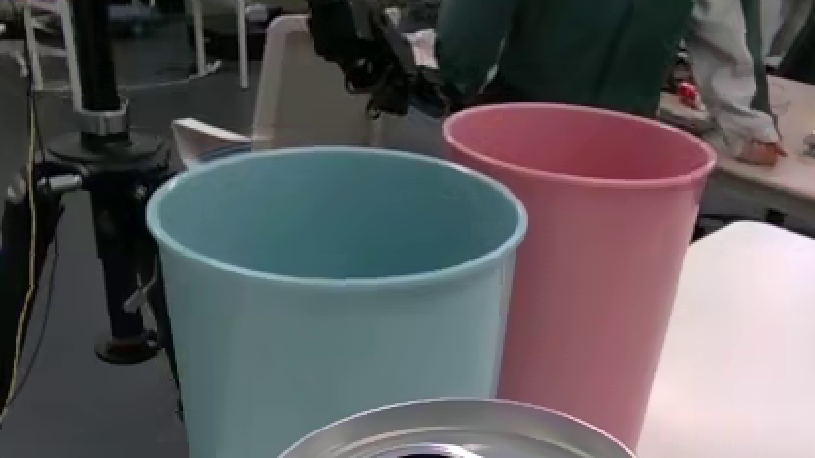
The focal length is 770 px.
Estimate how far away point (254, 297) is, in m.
0.277
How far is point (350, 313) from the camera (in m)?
0.279
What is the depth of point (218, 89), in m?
4.923
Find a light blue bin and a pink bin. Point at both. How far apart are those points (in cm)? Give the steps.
Light blue bin: at (279, 301), depth ≈ 27.6 cm
Pink bin: at (597, 274), depth ≈ 42.7 cm
Gap in the image plane ≈ 14.0 cm
Depth gap = 42.7 − 27.6 = 15.1 cm
Straight-line distance = √(gap in the image plane² + depth gap²) = √(14.0² + 15.1²) = 20.6 cm
